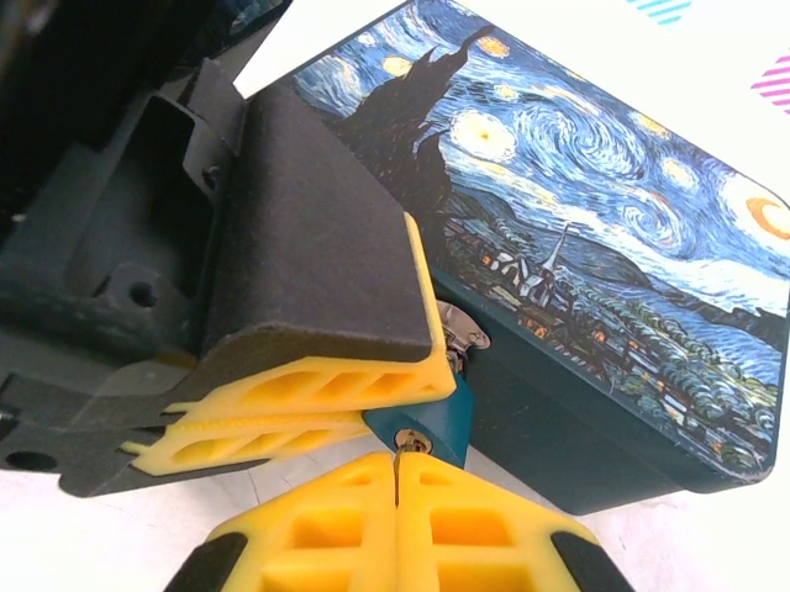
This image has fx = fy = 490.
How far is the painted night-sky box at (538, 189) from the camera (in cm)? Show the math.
Actual span ≈ 16.8 cm
Endpoints: (333, 48), (782, 357)
Span in pixels = √((782 − 333)² + (357 − 48)²) = 545 px
Depth = focal length × actual span / span in pixels = 490 × 16.8 / 545 = 15.1 cm
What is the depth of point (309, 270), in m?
0.061
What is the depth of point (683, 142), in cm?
18.7
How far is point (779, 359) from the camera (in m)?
0.138
